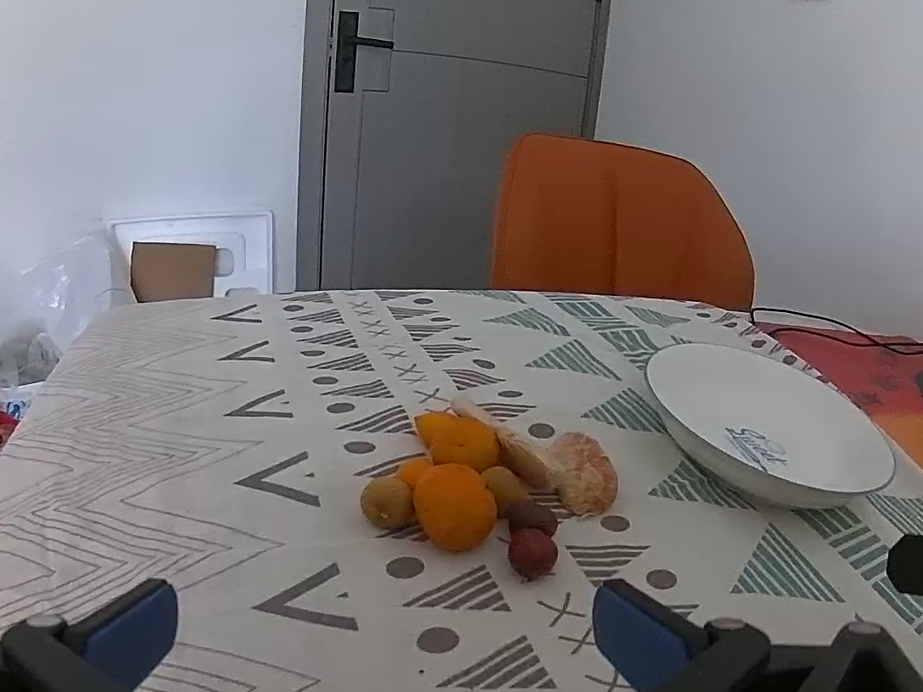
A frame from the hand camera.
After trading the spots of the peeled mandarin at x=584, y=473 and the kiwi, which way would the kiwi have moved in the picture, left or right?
right

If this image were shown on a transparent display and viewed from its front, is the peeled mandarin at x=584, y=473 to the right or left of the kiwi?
right

